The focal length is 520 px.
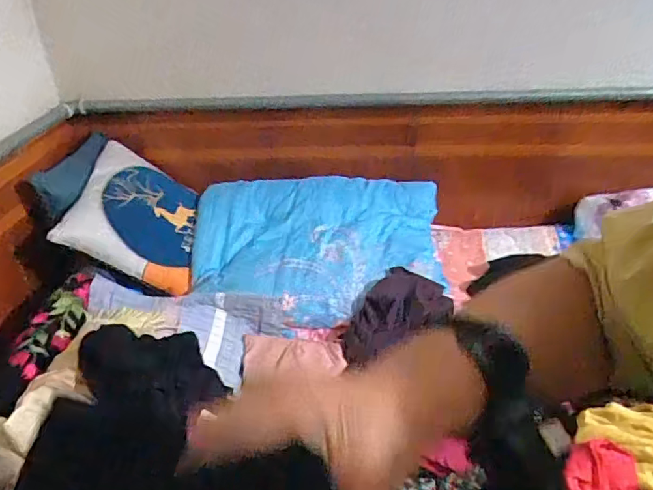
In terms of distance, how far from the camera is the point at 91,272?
121.1 centimetres

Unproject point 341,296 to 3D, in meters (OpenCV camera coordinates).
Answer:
(0.033, 0.116, 1.182)

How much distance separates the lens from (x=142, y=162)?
1451 millimetres

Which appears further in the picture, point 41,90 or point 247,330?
point 41,90

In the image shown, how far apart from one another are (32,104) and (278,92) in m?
0.656

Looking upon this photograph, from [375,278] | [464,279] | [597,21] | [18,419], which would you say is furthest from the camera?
[464,279]

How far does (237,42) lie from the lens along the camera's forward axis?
105.3 cm

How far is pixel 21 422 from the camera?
2.562ft

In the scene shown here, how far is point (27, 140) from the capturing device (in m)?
1.221

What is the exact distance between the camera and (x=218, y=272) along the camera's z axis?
125.5 cm

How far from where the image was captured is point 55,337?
104.6 centimetres

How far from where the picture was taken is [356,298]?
1.182 m

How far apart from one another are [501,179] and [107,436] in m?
1.229

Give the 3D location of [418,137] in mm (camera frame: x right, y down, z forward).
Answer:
(241, -282, 1378)

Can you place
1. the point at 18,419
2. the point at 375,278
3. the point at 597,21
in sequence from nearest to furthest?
the point at 18,419
the point at 597,21
the point at 375,278

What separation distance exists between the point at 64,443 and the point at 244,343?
405 mm

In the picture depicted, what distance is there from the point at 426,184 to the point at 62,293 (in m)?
0.932

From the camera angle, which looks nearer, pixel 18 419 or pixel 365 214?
pixel 18 419

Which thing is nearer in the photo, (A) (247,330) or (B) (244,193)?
(A) (247,330)

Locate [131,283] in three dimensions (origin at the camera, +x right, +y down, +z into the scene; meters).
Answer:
(-0.466, 0.093, 1.253)

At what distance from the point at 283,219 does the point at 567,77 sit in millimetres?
735

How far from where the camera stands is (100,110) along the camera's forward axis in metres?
1.337

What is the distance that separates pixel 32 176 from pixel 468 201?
1.212 meters
